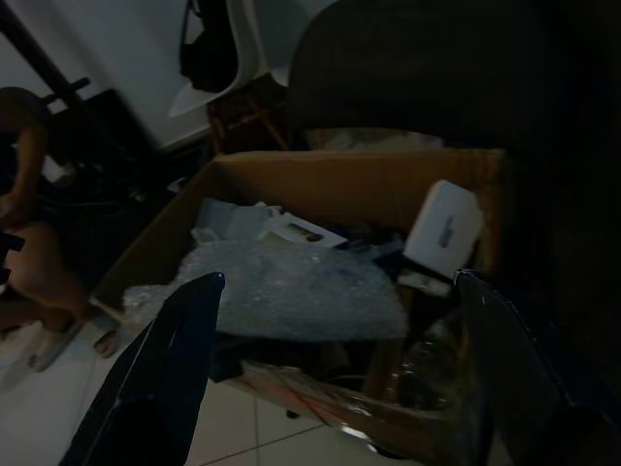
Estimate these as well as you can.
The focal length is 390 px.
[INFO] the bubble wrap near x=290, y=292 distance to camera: 0.399 meters
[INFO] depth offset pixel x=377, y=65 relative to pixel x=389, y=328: 0.179 meters
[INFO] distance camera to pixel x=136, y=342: 0.079 meters
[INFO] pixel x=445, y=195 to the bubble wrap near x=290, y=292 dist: 0.222 meters
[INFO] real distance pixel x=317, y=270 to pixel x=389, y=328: 0.103 meters
